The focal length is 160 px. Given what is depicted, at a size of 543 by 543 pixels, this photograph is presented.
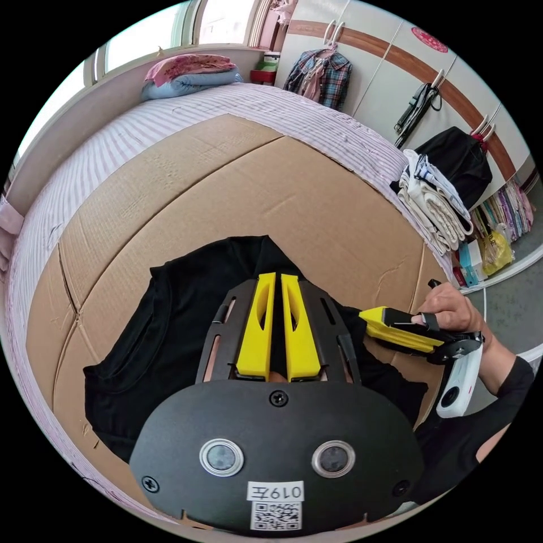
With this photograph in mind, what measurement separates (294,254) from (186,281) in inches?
9.00

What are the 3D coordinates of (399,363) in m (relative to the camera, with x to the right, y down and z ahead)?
(0.329, 0.230, 0.298)

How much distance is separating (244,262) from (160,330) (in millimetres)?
210

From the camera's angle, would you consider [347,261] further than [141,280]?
Yes

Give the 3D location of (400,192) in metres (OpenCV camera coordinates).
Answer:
(0.576, -0.376, 0.529)

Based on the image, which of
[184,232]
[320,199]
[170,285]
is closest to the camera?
[170,285]

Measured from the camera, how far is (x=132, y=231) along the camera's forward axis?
29.5cm

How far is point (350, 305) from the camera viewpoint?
325mm

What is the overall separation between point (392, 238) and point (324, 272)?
11.52 inches

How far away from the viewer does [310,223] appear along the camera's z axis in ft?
1.222

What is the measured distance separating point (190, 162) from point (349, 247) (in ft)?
1.730

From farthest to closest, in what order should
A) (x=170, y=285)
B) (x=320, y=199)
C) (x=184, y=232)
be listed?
1. (x=320, y=199)
2. (x=184, y=232)
3. (x=170, y=285)

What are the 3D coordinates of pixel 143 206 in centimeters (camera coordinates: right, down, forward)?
(-34.7, -18.3, 31.7)

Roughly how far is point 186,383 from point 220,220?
1.116 feet

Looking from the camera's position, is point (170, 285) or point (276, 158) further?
point (276, 158)

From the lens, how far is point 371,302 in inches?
13.19

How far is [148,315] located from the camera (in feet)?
0.818

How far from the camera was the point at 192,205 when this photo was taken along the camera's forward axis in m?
0.341

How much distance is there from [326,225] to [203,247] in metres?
0.294

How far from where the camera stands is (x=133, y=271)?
10.74 inches

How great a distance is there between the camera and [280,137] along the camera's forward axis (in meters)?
0.495

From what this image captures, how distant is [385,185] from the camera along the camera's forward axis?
558mm

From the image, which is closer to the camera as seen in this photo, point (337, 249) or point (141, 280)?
point (141, 280)
